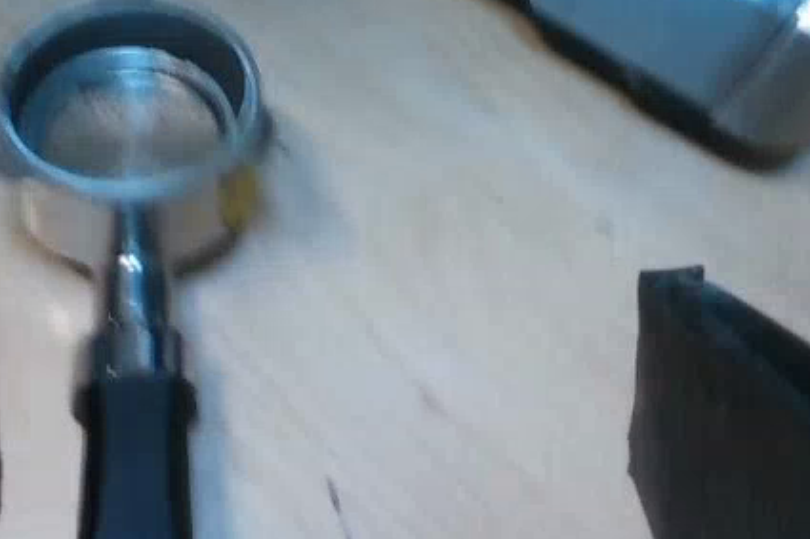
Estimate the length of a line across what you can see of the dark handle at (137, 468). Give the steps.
Real size ≈ 2.0 cm
Endpoints: (84, 468), (187, 468)
Size in pixels = 187 - 84 = 103 px
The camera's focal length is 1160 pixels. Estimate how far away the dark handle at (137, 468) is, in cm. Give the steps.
Depth = focal length * real size / size in pixels = 1160 * 2.0 / 103 = 22.5 cm
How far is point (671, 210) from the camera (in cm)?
30.3
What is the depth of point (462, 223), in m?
0.293
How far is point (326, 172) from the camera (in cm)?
29.6
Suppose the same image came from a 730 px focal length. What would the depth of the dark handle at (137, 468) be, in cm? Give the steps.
Depth = focal length * real size / size in pixels = 730 * 2.0 / 103 = 14.2 cm
